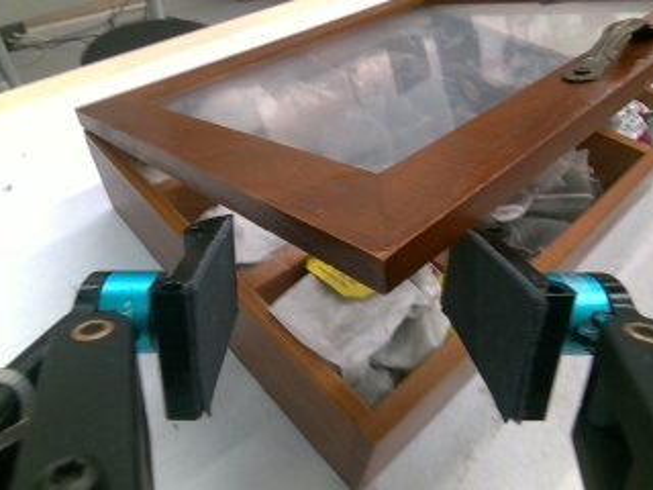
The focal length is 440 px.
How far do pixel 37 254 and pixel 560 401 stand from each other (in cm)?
25.2

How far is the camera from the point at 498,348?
0.266 ft

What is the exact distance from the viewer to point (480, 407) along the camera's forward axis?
0.581ft

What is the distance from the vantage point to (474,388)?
182 mm

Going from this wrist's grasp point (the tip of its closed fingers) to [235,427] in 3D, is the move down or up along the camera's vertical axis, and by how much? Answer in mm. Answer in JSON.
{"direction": "down", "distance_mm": 62}

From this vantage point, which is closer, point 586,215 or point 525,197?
point 586,215

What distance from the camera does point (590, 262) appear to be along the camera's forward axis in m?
0.23

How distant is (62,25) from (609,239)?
259.1 centimetres

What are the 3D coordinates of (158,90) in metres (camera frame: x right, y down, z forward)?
(-0.083, -0.076, 0.212)

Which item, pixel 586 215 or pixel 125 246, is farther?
pixel 125 246

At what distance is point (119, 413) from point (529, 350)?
62mm

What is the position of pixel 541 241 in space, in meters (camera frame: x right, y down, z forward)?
(0.094, -0.001, 0.200)

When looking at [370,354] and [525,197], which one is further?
[525,197]

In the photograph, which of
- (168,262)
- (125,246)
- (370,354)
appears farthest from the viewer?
(125,246)

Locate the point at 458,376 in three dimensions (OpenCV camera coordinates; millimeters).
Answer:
(43, 43, 147)

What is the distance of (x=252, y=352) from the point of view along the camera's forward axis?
16.2 cm

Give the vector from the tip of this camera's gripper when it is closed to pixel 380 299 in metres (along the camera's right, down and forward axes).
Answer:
(0.014, 0.010, 0.030)

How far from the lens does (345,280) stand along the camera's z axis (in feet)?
0.48

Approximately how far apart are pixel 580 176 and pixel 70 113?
1.081 feet

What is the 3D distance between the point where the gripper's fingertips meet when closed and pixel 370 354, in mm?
32

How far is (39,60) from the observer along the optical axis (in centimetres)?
184.8

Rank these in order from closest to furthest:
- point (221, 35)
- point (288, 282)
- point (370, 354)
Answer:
point (370, 354)
point (288, 282)
point (221, 35)

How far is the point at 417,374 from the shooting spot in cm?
12.9

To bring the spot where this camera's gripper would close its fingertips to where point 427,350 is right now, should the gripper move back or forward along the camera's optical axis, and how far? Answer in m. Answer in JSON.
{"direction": "forward", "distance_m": 0.028}

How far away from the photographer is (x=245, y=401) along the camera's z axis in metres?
0.17

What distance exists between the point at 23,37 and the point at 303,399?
2.53 m

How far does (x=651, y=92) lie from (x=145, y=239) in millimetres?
284
